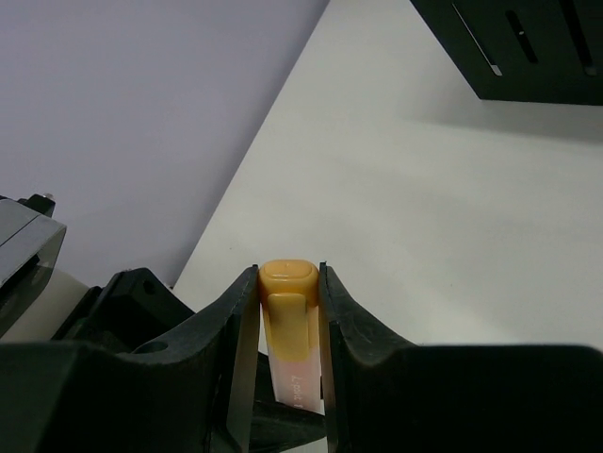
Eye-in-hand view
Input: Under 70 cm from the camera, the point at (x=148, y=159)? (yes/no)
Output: Yes
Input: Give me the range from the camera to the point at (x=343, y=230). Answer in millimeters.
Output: The camera is 387 mm from the point at (x=343, y=230).
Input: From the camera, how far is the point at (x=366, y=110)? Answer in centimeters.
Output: Roughly 42.7 cm.
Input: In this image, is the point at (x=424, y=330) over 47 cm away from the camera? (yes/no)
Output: No
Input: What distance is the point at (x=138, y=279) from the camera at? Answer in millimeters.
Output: The point at (x=138, y=279) sits about 180 mm away.
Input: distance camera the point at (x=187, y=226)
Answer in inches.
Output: The camera is 24.8 in from the point at (x=187, y=226).
